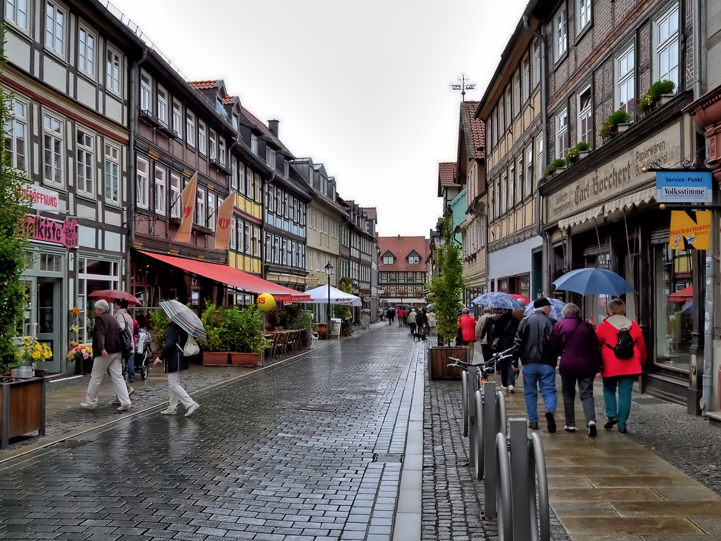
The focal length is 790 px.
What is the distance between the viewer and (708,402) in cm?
1124

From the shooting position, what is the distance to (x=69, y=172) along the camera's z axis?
18836 mm

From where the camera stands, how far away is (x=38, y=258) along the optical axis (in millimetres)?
17327

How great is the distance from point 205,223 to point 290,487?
23923 millimetres

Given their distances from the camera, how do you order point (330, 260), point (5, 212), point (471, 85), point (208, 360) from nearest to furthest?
point (5, 212) → point (208, 360) → point (471, 85) → point (330, 260)

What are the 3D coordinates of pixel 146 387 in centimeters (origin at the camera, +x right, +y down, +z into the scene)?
(-435, 237, 1591)

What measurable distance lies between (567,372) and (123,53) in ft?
56.8

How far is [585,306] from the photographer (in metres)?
19.7

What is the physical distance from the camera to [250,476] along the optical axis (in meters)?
7.62

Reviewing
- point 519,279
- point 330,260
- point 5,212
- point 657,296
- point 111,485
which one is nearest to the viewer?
point 111,485

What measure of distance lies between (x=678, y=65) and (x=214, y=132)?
889 inches

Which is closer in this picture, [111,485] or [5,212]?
[111,485]

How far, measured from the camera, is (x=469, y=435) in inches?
335

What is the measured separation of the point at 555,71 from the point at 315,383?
1088cm

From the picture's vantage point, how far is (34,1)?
56.5 feet

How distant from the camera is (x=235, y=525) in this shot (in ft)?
19.4

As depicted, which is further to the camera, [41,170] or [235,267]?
[235,267]

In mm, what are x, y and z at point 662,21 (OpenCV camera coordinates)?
(5217, -4305, 14043)

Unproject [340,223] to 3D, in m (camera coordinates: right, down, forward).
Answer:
(-1.80, -4.18, 71.01)

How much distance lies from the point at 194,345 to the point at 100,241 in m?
9.37

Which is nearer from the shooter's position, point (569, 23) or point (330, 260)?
point (569, 23)

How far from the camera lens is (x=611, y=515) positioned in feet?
20.3

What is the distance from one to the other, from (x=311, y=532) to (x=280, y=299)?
941 inches
